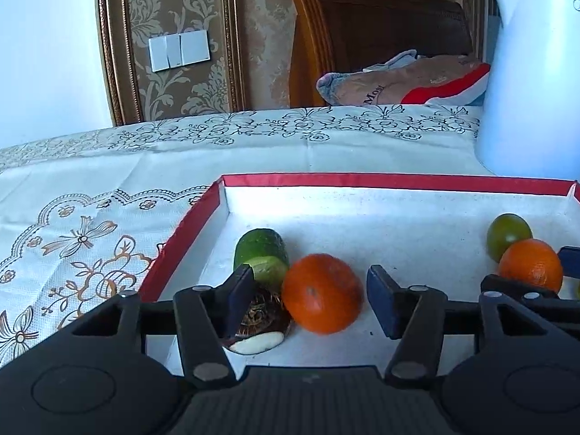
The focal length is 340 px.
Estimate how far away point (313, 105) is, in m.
1.141
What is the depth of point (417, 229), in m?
0.246
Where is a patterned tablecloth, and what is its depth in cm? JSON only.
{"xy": [66, 207], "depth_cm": 29.3}
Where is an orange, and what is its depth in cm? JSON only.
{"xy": [322, 294], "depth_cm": 15.1}
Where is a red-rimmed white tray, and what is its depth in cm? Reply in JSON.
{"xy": [395, 181], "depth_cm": 25.6}
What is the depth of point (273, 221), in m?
0.263
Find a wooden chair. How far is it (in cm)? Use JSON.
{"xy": [372, 36], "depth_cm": 127.4}
